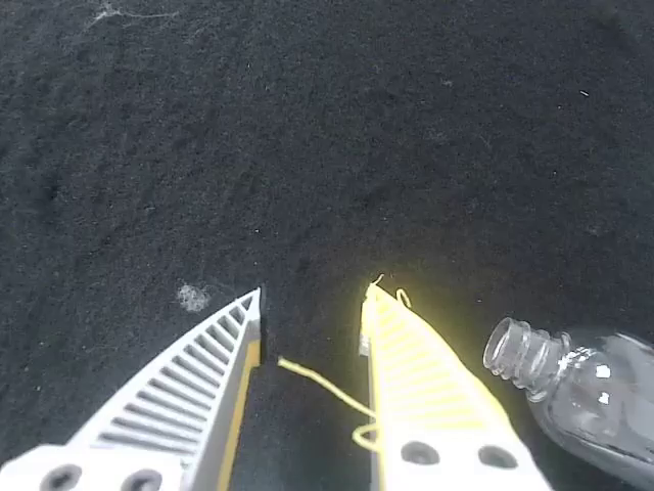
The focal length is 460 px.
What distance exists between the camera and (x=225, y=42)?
0.22 metres

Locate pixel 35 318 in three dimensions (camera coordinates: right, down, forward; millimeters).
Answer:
(-98, 28, 164)

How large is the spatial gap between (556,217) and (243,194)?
12.7cm

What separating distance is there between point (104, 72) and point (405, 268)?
0.515 ft

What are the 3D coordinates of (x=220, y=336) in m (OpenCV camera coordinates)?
(-0.023, 0.024, 0.116)

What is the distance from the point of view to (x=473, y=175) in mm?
195

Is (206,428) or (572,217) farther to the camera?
(572,217)

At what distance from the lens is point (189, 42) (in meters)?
0.22

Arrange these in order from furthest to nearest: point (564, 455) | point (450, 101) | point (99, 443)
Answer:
point (450, 101)
point (564, 455)
point (99, 443)

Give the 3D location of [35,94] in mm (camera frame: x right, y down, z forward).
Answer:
(-120, -62, 201)

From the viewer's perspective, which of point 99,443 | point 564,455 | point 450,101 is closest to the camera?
point 99,443

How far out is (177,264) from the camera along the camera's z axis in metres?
0.17

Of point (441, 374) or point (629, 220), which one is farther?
point (629, 220)

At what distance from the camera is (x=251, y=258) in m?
0.18

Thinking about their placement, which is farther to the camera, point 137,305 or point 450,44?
point 450,44

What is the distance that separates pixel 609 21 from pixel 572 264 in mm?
141

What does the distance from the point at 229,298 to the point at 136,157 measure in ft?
0.24

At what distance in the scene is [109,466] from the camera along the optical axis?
2.81 inches

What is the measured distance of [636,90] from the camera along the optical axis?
8.56 inches

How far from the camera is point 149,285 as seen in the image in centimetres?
17.0

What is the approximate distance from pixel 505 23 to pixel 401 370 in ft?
0.66

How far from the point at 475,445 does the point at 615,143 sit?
0.18 meters

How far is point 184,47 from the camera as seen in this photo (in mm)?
216
